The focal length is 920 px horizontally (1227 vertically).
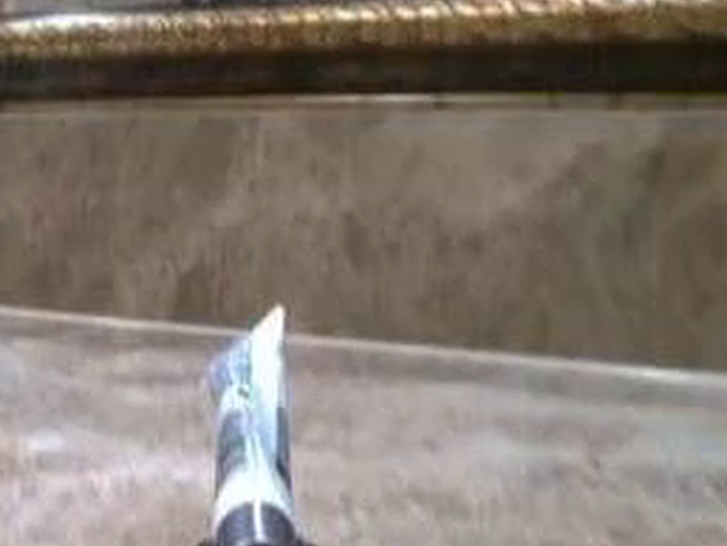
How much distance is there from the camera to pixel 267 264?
663mm

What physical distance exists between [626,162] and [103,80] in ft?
1.214

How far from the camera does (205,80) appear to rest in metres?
0.660

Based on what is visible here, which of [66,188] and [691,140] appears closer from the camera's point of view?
[691,140]

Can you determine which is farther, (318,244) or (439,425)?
(318,244)

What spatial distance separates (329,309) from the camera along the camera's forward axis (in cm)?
65.5

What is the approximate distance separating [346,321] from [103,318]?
0.199 meters

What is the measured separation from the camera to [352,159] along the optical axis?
0.639 meters

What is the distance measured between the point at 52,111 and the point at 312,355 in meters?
0.257

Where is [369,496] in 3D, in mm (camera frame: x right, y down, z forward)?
(1, 85, 470)

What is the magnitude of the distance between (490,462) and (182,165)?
0.297 meters

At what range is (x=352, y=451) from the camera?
513mm

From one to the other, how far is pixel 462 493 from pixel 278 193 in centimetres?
24.9

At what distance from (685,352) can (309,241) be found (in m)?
0.244

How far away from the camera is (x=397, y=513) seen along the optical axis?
0.455 metres

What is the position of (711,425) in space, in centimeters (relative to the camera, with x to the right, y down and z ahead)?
(18.6, 6.3, 53.7)

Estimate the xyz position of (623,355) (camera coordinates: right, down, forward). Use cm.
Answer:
(15.8, 3.9, 60.5)

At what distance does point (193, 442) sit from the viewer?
0.521 m

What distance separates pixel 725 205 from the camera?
1.905 feet

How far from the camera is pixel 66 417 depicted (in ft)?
1.811
